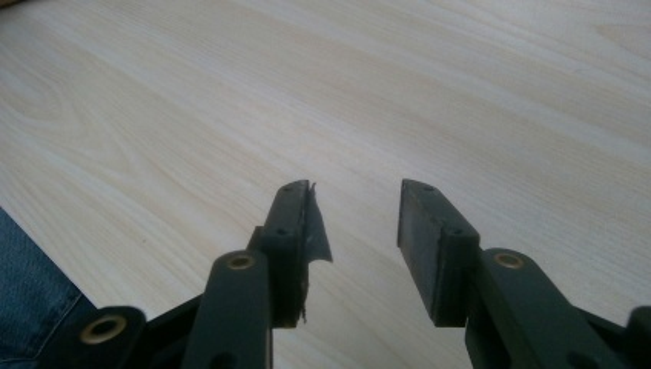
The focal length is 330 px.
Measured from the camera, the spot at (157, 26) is 23.7cm away.
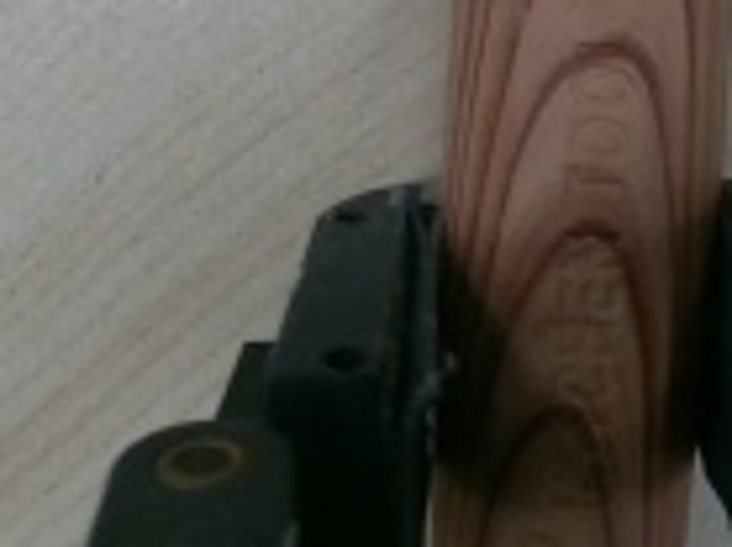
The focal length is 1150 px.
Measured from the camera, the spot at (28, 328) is 11.5cm away.
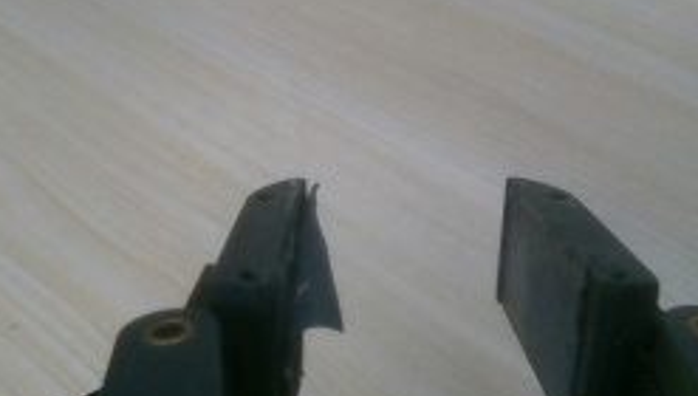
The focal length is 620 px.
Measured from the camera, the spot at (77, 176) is 19.8cm away.
